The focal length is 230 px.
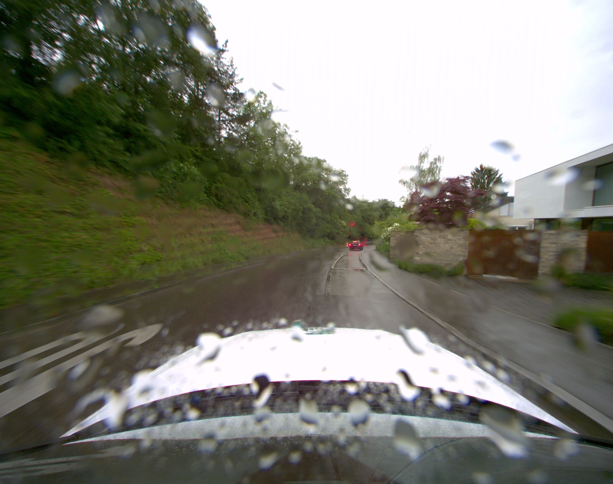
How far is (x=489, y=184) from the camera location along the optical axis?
148 ft

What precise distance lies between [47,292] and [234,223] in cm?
1374

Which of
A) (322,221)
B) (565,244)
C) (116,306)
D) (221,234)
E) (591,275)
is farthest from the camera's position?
(322,221)

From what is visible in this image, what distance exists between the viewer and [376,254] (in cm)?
2317

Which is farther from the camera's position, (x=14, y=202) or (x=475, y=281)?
(x=475, y=281)

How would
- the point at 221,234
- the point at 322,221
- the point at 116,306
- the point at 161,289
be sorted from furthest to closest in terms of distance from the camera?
1. the point at 322,221
2. the point at 221,234
3. the point at 161,289
4. the point at 116,306

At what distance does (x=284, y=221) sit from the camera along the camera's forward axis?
29385 mm

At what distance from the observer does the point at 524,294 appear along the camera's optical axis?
6.73 m

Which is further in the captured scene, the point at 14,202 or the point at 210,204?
the point at 210,204

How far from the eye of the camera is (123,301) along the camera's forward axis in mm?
5694

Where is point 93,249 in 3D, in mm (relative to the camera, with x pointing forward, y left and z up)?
(7074, 6704, -270)

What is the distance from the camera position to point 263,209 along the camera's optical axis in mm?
24953

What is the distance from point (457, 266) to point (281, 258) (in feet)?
44.4

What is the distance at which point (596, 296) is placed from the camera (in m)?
3.40

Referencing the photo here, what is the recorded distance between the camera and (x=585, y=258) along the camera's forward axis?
8.78m

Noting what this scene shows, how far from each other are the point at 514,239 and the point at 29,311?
49.5ft

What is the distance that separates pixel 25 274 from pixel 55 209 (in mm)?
2226

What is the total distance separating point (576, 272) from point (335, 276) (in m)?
9.05

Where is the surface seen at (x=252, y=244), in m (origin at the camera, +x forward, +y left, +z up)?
(19.03, 4.83, -0.33)

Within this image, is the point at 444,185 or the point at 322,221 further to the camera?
the point at 322,221

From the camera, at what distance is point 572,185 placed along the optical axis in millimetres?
14471

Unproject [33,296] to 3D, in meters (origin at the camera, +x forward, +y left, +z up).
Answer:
(5.18, 6.27, -1.24)

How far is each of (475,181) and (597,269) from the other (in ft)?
148
